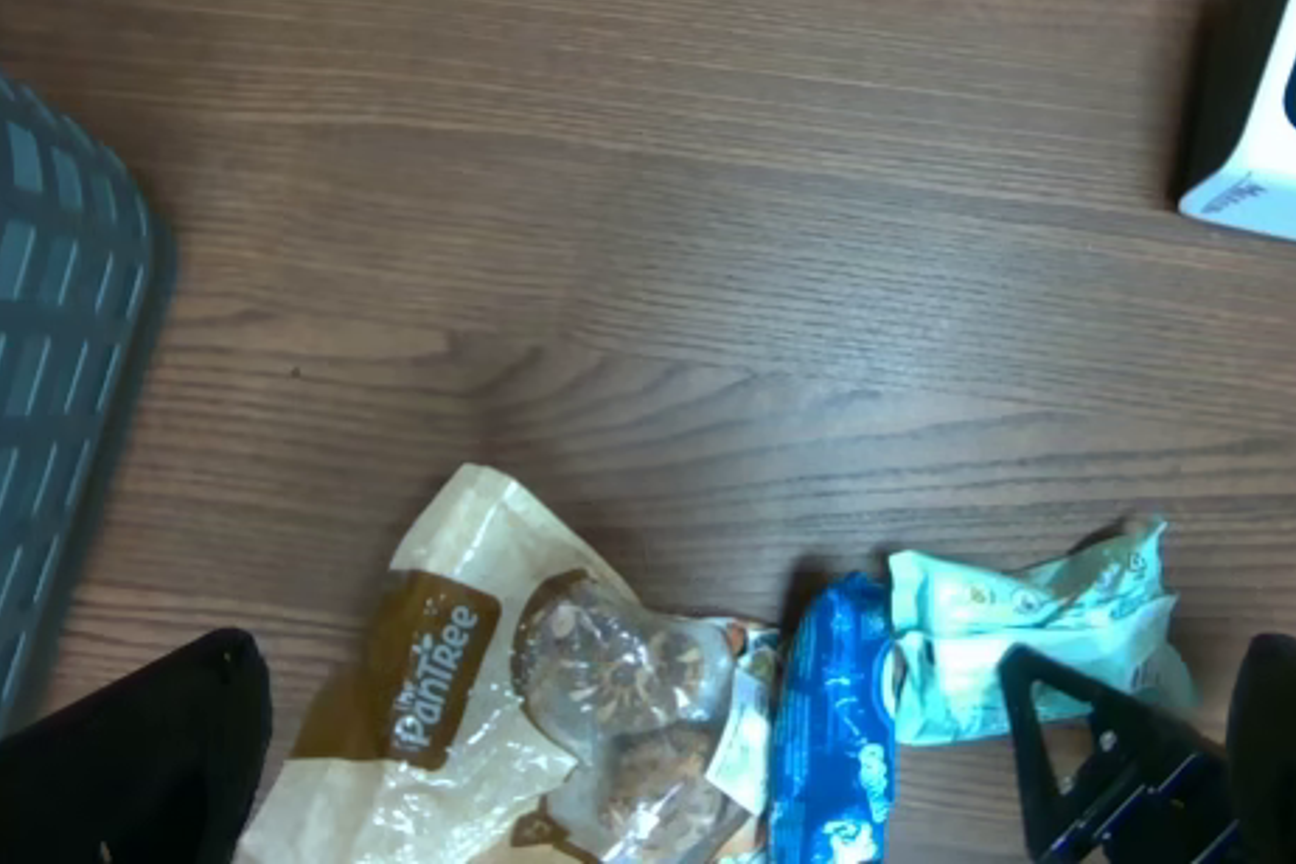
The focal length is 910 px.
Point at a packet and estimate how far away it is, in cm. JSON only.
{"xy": [1084, 607], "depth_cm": 35.8}
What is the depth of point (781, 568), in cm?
39.5
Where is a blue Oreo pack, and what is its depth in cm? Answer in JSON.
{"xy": [834, 722], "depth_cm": 34.9}
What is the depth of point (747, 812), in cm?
35.8
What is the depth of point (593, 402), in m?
0.395
